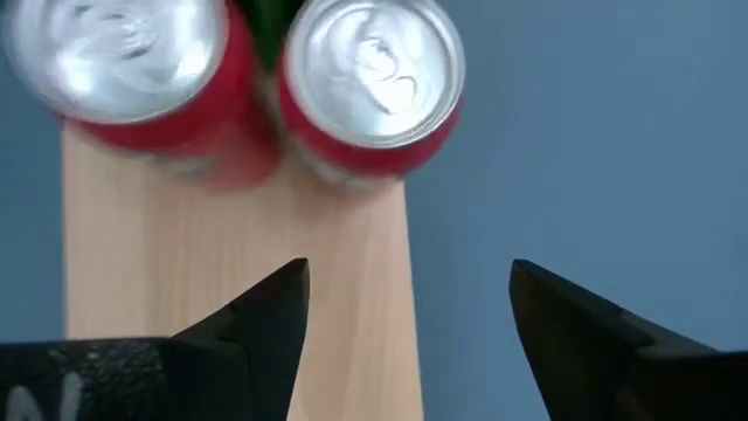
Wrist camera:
[request] From the wrist camera's point of view, how high or low is the red strawberry soda can at (369, 80) relative to the gripper's aim? No need to be exact.
[reply] 53 mm up in the tool frame.
[request] Along the tool's pointing axis, how far past the tip is the red strawberry soda can at (369, 80)? No need to be exact.
[reply] Estimated 23 mm.
[request] How far across, left or right, is the red strawberry soda can at (369, 80) from the jaws? No need to be exact.
[reply] 14 mm left, roughly.
